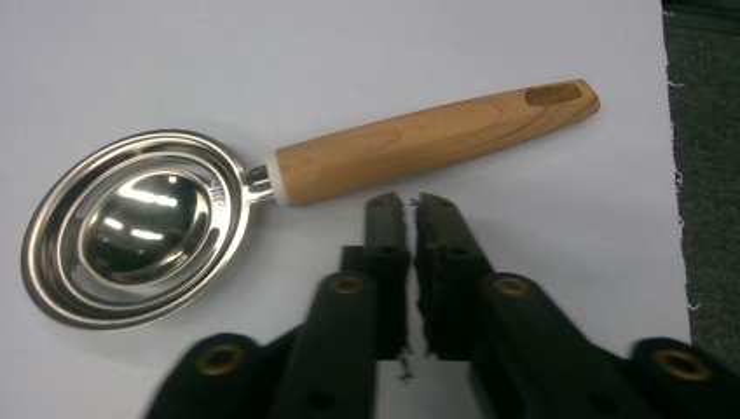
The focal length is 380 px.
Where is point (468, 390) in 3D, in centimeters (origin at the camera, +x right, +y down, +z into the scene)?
(3.0, 5.5, 11.4)

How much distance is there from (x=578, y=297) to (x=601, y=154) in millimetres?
59

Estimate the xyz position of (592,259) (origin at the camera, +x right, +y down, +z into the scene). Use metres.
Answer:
(0.077, 0.017, 0.130)

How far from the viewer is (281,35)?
17.9 cm

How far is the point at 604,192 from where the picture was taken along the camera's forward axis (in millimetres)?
139

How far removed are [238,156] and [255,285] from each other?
0.054 m

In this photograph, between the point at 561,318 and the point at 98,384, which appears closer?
the point at 561,318

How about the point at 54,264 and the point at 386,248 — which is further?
the point at 54,264

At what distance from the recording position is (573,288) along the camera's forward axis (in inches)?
4.95

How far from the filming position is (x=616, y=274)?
12.7 centimetres

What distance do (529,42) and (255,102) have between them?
0.125m

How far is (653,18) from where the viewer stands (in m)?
0.174

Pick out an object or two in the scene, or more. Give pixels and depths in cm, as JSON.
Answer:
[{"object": "light wooden handle", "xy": [433, 142], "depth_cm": 13.0}]

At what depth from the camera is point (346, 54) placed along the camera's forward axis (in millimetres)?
172

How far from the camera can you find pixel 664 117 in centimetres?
15.2

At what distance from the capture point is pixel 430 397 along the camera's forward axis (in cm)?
11.4

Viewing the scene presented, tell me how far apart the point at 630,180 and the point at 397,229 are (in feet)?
0.351
